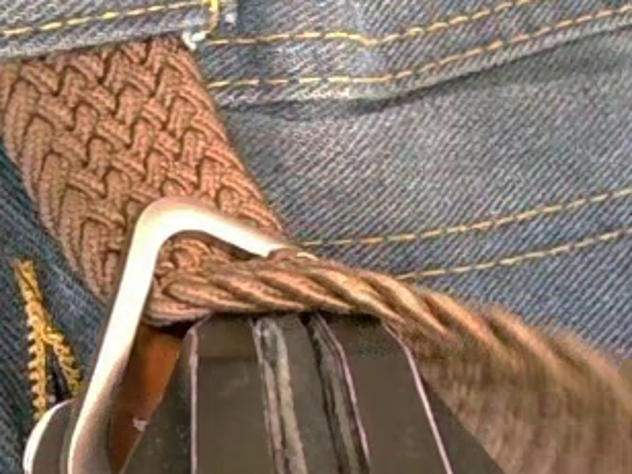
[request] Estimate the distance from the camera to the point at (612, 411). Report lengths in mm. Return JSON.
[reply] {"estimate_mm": 97}
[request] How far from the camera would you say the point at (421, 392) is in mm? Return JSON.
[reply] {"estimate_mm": 73}
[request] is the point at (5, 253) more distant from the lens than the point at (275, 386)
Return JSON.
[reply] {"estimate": true}
